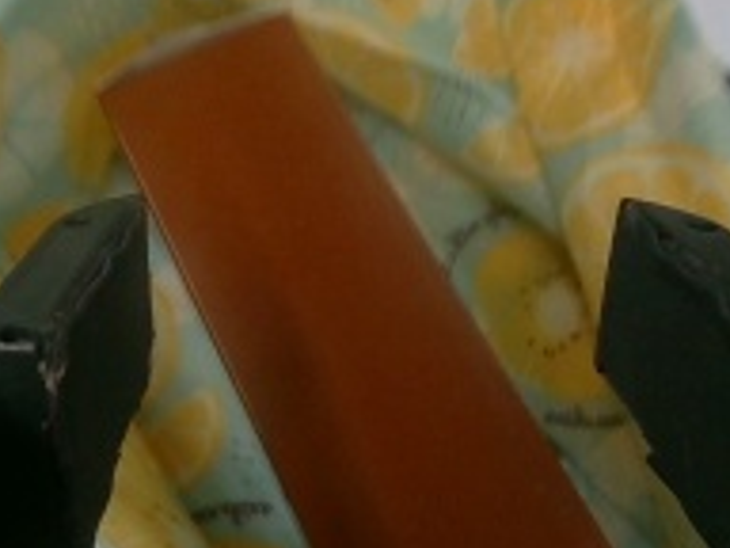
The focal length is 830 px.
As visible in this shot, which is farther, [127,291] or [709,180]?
[709,180]

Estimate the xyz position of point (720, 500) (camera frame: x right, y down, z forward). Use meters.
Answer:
(0.032, 0.021, 0.080)

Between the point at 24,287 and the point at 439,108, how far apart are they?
0.16 meters

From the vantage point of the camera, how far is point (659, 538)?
21.3 cm

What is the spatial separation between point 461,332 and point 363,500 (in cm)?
3.8

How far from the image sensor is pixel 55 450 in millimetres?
72

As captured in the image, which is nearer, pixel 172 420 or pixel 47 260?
pixel 47 260

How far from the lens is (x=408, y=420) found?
159mm

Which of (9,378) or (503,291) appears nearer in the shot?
(9,378)

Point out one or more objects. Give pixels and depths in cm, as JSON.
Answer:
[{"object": "cloth", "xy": [610, 32], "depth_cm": 19.4}, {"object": "bar", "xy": [347, 336], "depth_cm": 16.3}]

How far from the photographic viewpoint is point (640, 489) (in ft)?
0.70

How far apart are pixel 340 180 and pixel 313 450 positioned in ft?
0.18

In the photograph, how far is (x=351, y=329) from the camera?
164 mm

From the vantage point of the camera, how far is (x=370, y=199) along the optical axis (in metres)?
0.17

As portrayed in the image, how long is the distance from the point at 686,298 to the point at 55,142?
140 millimetres

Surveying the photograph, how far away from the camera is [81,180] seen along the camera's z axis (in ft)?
0.62

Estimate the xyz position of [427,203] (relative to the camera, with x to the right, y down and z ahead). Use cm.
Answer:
(1.7, -2.0, 23.2)

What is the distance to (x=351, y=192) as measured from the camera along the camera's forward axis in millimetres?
174
